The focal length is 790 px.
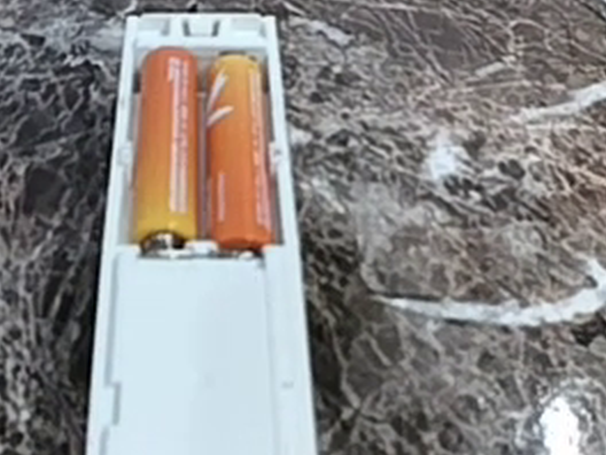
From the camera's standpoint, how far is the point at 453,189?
0.518 ft

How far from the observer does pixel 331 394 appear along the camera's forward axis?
126 mm

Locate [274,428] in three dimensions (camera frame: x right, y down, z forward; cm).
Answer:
(-0.3, 2.5, 9.5)

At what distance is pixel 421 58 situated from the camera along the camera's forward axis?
7.19 inches

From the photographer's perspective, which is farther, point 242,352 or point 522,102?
point 522,102

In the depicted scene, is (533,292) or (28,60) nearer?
(533,292)

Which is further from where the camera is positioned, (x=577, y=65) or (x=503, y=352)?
(x=577, y=65)

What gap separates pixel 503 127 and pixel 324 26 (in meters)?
0.050

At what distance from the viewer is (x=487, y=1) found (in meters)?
0.202

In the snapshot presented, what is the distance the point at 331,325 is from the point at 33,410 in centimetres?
5.2

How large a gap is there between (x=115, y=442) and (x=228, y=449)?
0.046 feet

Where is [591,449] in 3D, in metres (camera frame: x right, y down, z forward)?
(0.050, 0.037, 0.125)

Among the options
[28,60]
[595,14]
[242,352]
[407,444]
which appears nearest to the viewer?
[242,352]

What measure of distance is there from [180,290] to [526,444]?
0.207 ft

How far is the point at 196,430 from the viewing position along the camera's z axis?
0.308ft

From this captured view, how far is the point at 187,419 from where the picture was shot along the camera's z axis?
0.311ft

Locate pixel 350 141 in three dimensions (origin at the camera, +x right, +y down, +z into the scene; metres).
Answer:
(0.010, -0.018, 0.163)

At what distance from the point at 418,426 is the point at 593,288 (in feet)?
0.157

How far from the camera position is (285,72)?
6.87 inches

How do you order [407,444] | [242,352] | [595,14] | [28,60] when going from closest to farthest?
1. [242,352]
2. [407,444]
3. [28,60]
4. [595,14]

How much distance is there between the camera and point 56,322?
5.07 inches

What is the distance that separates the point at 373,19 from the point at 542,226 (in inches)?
2.75

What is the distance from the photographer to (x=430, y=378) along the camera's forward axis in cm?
13.0
